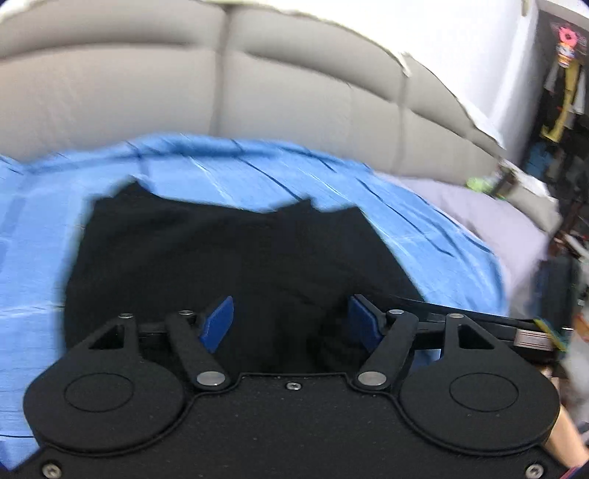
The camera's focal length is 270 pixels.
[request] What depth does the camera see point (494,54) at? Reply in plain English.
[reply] Point (494,54) is at a depth of 135.5 centimetres.
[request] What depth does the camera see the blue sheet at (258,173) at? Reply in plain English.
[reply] The blue sheet at (258,173) is at a depth of 47.5 centimetres.
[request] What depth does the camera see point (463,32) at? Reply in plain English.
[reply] Point (463,32) is at a depth of 108.1 centimetres.
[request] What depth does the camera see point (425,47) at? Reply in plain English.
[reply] Point (425,47) is at a depth of 98.7 centimetres.
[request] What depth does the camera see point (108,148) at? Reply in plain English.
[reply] Point (108,148) is at a depth of 42.1 centimetres.
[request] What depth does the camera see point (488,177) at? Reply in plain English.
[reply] Point (488,177) is at a depth of 147.6 centimetres.
